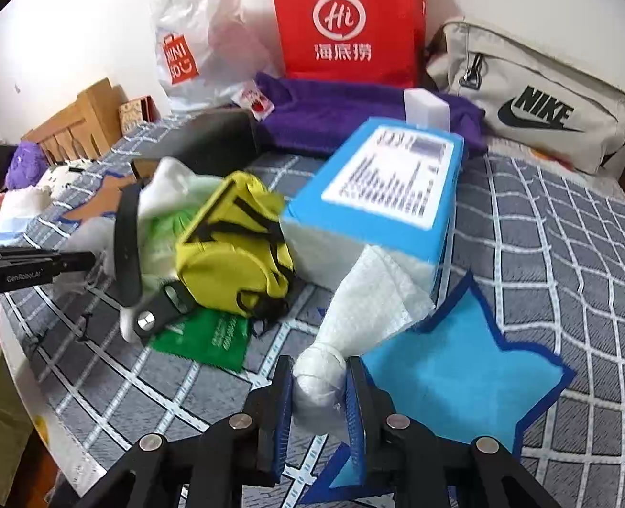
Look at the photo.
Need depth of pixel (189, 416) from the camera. ~13.9 cm
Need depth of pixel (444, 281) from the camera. ~18.6 cm
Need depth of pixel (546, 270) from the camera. ~16.8 cm
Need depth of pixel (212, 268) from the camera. ~15.4 cm
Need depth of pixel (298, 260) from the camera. ~18.2 cm
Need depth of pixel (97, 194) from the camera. ~34.5 cm
